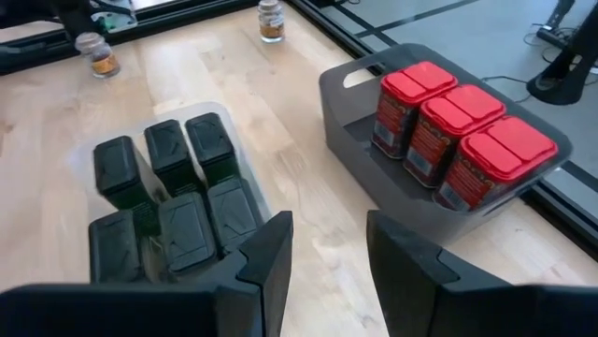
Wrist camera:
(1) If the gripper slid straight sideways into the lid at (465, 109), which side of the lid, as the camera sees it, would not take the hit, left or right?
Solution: Right
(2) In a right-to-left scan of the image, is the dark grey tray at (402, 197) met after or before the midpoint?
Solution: Before
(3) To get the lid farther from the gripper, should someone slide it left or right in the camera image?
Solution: Right
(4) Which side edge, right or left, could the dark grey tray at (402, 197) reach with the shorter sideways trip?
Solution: Right
